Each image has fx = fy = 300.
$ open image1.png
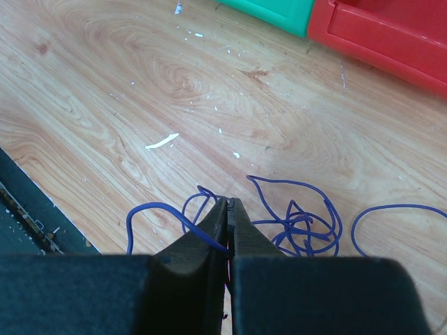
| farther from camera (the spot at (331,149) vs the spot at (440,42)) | spot at (331,149) |
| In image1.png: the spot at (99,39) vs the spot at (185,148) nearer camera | spot at (185,148) |
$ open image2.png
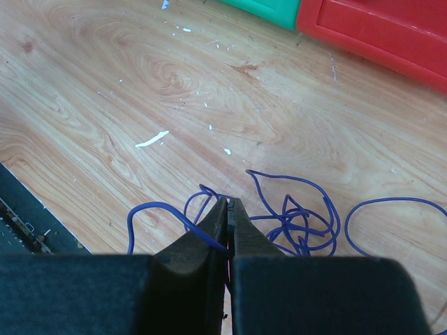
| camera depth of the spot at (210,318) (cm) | 6.4 |
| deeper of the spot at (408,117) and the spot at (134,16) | spot at (134,16) |
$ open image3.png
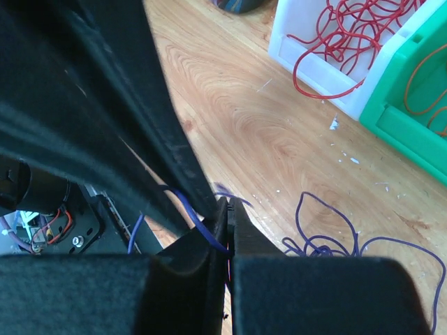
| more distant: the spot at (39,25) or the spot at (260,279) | spot at (39,25) |
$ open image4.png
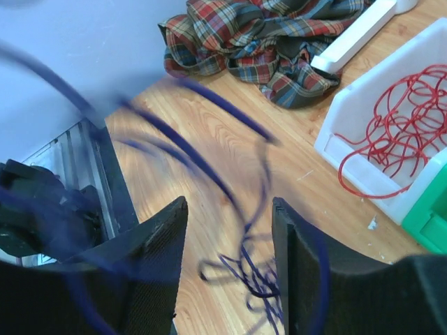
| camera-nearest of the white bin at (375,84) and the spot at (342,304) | spot at (342,304) |
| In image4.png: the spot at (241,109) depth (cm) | 46.0 |
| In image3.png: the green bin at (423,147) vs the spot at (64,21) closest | spot at (64,21) |
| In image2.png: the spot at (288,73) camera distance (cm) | 23.5 |
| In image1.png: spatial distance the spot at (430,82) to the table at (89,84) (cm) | 30.2 |
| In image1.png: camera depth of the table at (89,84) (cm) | 31.7 |
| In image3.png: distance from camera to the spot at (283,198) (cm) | 29.6 |
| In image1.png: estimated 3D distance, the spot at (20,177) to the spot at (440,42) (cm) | 38.6 |
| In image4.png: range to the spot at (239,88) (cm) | 49.0 |
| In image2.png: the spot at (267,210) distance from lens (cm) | 21.9 |
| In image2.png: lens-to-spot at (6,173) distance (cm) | 32.5 |
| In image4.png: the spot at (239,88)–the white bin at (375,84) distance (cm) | 23.8 |
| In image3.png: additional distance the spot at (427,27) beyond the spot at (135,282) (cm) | 16.6 |
